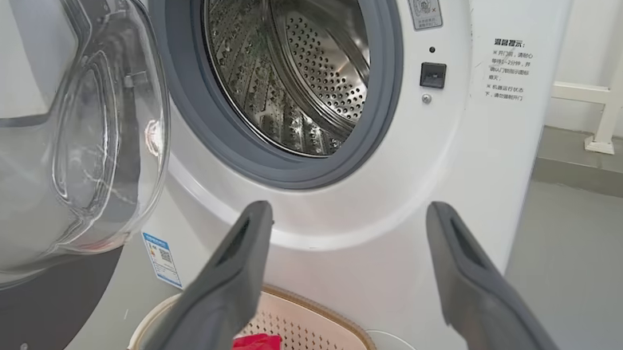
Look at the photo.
the spot at (191, 75) depth from viewpoint (cm): 55
the spot at (423, 328) depth from viewpoint (cm): 46
the spot at (547, 273) depth from viewpoint (cm): 76
the spot at (438, 163) depth from viewpoint (cm): 38
